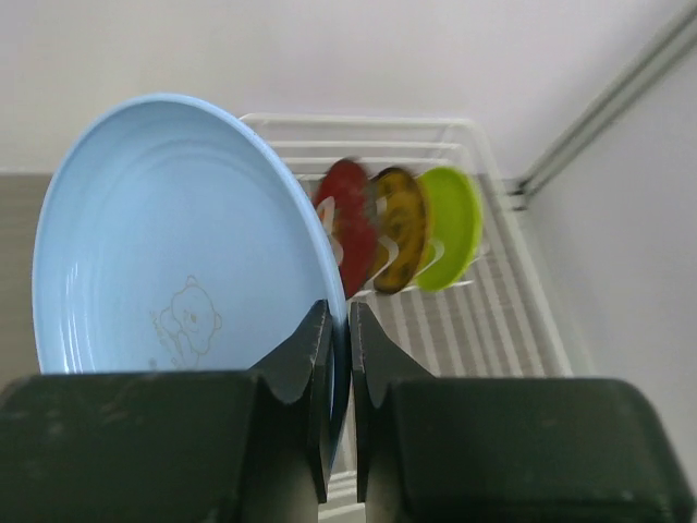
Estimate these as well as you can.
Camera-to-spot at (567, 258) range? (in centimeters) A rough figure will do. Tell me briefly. Estimated at 65cm.
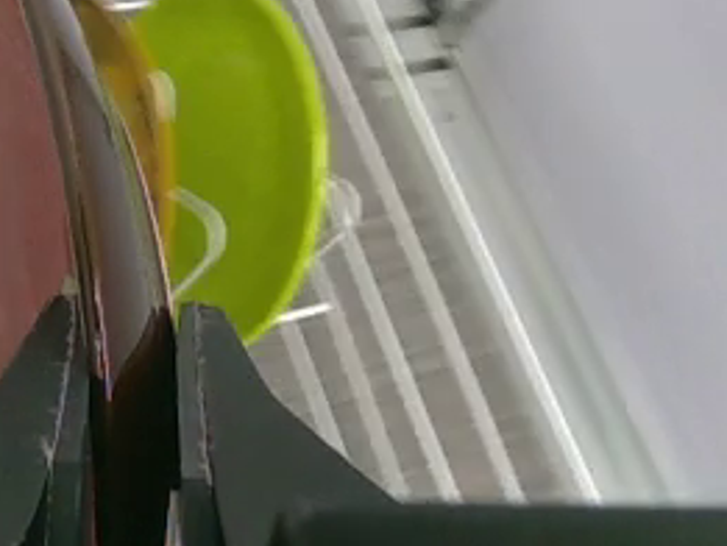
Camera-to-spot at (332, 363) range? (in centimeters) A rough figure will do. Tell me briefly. Estimated at 50cm.
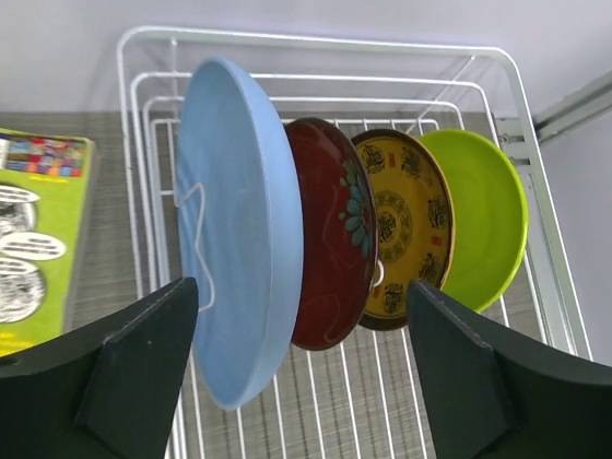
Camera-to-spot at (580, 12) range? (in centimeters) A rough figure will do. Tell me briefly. Estimated at 33cm.
